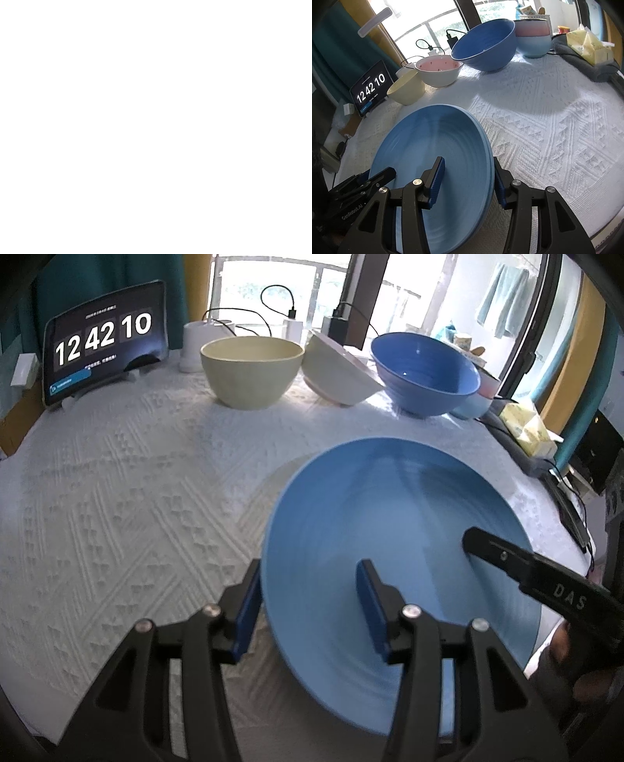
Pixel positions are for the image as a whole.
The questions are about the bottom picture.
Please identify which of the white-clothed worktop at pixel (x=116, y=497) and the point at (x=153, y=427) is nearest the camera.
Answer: The white-clothed worktop at pixel (x=116, y=497) is nearer.
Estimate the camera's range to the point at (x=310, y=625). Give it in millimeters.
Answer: Close to 105 millimeters.
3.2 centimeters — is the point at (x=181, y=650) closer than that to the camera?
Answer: No.
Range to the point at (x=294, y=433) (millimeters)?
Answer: It's about 230 millimeters away.
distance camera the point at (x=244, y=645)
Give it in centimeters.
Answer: Maybe 7.5 centimeters.
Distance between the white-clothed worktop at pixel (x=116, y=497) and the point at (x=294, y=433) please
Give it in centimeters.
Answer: Straight line: 17.7 centimeters.
